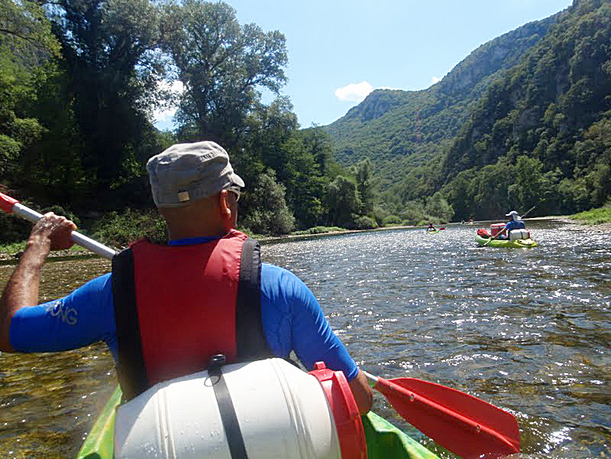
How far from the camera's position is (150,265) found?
142 centimetres

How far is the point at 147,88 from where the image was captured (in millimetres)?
32312

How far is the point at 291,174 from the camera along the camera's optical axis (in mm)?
46906

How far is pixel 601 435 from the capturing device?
2916mm

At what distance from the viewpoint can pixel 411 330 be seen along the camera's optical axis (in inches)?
229

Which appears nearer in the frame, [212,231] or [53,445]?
[212,231]

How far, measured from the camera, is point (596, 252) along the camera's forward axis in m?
12.5

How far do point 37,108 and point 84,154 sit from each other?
16.9 feet

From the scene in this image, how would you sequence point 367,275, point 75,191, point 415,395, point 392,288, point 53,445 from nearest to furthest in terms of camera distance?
point 415,395 < point 53,445 < point 392,288 < point 367,275 < point 75,191

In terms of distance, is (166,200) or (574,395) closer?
(166,200)

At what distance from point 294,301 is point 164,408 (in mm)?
542

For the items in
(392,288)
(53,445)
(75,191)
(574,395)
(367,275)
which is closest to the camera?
(53,445)

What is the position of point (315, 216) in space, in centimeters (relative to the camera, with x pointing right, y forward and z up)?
(125, 4909, 153)

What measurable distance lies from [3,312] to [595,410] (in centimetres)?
405

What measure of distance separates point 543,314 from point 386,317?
2.33 m

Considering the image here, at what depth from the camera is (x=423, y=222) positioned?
67.1m

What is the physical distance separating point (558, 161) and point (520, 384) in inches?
3138

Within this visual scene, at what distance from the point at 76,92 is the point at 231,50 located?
12.2 metres

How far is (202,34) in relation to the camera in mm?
32500

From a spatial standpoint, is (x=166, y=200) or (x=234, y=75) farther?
(x=234, y=75)

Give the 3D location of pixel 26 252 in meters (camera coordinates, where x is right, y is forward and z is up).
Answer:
(-1.13, 1.65, -0.09)

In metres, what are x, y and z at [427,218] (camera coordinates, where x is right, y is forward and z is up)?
(21.59, 71.88, 1.96)

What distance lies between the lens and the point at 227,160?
163 cm
